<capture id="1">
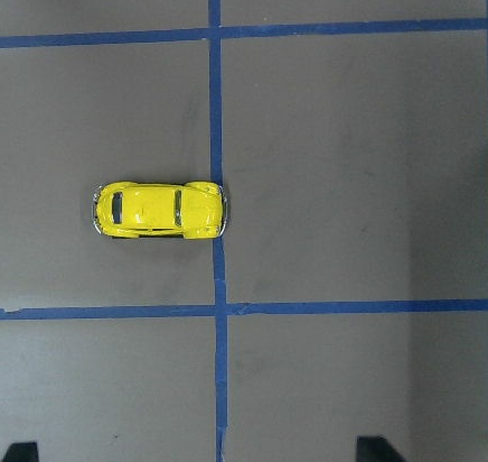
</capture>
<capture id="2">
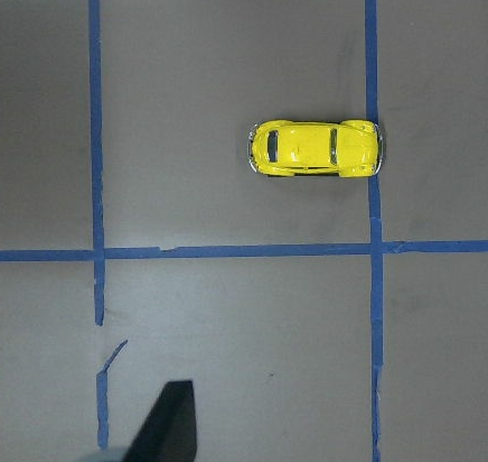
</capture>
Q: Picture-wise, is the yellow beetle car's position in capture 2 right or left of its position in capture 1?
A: right
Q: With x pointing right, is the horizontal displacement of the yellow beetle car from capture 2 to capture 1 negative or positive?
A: negative
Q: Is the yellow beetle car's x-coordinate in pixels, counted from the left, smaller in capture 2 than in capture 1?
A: no
